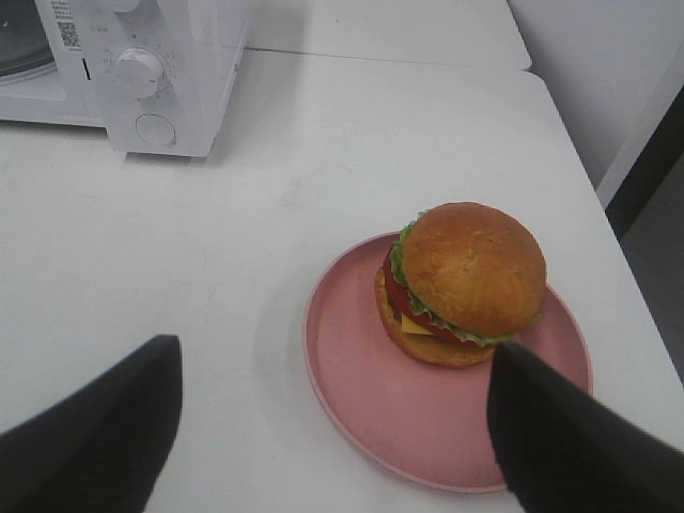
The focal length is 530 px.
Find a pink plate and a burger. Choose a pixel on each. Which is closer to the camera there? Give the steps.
Pink plate: at (363, 374), depth: about 36.6 cm
Burger: at (470, 280), depth: about 32.5 cm
Comparison: 32.5 < 36.6
Closer to the camera: burger
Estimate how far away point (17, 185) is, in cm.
49.0
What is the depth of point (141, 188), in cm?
49.6
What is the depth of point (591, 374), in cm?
35.4
